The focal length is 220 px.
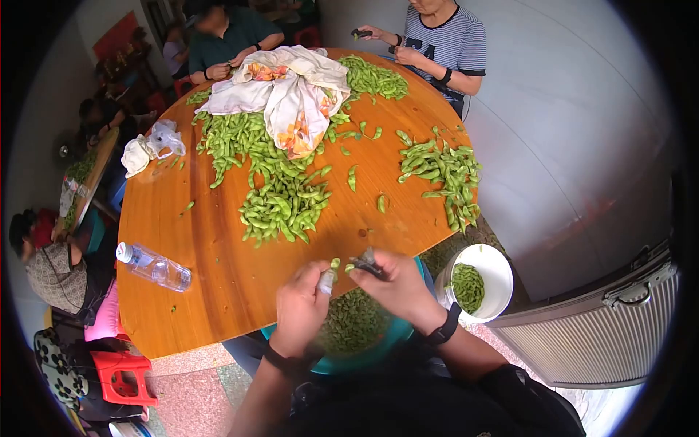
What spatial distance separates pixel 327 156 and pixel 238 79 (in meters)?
0.32

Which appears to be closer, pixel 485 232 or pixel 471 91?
pixel 471 91

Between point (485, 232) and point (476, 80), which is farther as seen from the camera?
point (485, 232)

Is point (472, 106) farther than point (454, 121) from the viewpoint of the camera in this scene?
Yes

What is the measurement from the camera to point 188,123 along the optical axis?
65.8 centimetres

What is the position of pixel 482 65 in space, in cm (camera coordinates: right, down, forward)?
(53.6, -59.7, 59.7)

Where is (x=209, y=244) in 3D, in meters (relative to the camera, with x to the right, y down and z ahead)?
(-0.293, 0.057, 0.417)

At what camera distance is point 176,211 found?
0.47 metres

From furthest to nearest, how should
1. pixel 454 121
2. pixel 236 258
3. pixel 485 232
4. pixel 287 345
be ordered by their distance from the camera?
pixel 485 232
pixel 454 121
pixel 236 258
pixel 287 345

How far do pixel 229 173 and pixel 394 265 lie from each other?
1.498 ft

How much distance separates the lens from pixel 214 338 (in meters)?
0.33

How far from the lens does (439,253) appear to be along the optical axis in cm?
121.0

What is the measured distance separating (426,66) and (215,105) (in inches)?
28.84

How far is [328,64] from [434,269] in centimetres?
108.8

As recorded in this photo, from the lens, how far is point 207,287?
1.222 ft

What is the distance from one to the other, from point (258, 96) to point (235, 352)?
627mm

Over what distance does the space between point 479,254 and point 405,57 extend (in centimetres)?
85.6

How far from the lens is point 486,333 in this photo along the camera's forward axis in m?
0.98

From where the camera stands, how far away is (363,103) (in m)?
0.59

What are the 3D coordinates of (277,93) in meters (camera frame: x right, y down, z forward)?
(-0.149, -0.274, 0.422)

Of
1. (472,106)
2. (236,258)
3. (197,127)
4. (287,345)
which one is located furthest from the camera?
(472,106)

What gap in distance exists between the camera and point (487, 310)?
816 millimetres

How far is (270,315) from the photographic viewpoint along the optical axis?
1.148 ft
